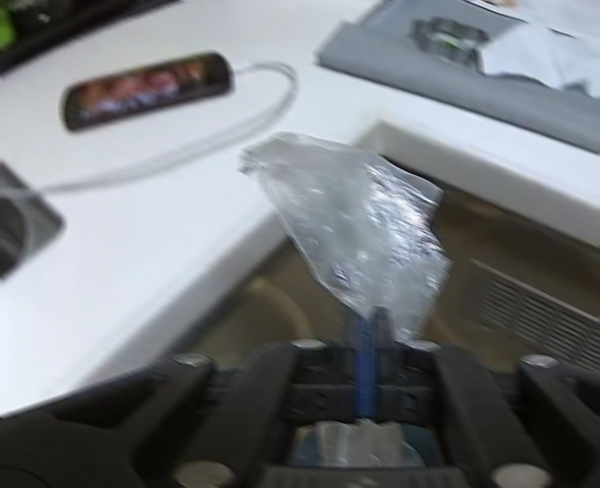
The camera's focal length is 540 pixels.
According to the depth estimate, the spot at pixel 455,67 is 17.7in from the camera.
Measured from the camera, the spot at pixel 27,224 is 15.2in away.
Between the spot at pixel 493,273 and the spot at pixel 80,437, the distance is 18.6in.
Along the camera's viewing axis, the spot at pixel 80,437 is 2.8in out.
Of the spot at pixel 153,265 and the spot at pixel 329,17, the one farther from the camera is the spot at pixel 329,17.
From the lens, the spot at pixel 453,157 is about 16.4in away.
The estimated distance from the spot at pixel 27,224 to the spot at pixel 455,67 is 15.2in.
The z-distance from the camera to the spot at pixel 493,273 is 19.4in.
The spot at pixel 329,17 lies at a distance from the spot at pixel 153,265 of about 15.7in.
